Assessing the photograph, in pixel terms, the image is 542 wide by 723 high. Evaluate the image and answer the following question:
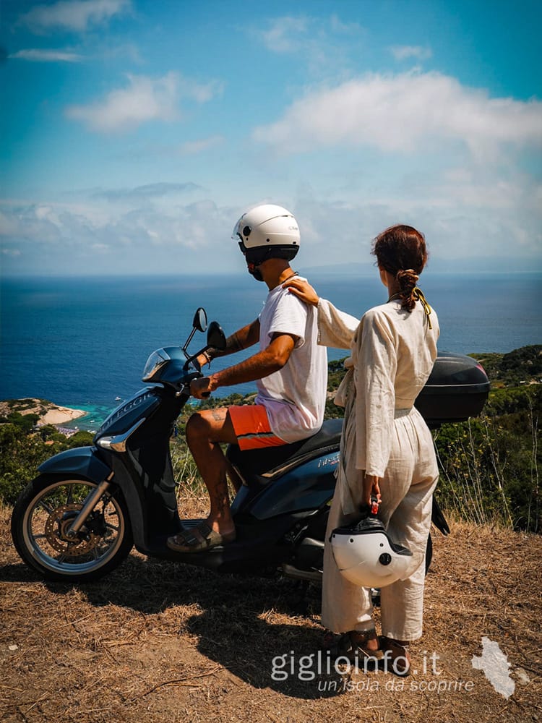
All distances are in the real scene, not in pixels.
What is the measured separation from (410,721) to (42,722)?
61.1 inches

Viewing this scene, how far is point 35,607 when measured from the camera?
3551 mm

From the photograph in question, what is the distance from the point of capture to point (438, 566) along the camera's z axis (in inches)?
165

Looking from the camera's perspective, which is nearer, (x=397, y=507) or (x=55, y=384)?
(x=397, y=507)

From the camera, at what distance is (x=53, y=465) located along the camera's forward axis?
12.1 ft

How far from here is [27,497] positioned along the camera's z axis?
12.2 ft

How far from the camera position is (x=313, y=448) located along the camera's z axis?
11.6ft

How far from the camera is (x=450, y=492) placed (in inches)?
254

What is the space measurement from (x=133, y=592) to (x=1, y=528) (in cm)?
160

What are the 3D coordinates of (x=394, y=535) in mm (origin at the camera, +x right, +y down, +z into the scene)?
(583, 823, 3029)

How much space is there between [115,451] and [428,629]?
1977mm

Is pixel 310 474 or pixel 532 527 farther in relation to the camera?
pixel 532 527

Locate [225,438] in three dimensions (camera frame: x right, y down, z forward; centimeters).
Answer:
(-25, 41, 342)

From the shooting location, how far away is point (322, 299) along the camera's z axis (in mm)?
3334

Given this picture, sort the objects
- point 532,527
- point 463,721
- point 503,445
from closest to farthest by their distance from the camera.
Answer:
point 463,721, point 532,527, point 503,445

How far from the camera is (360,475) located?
2.85 meters

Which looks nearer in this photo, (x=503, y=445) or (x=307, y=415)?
(x=307, y=415)

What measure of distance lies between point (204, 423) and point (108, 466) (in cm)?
71

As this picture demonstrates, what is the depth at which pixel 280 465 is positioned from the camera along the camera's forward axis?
3.50 m

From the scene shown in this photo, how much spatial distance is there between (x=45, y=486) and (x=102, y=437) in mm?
443

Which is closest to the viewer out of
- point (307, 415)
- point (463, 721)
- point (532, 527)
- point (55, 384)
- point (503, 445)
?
point (463, 721)

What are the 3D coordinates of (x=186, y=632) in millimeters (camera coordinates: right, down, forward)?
(-446, 1423, 3365)

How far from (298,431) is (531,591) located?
1.80 m
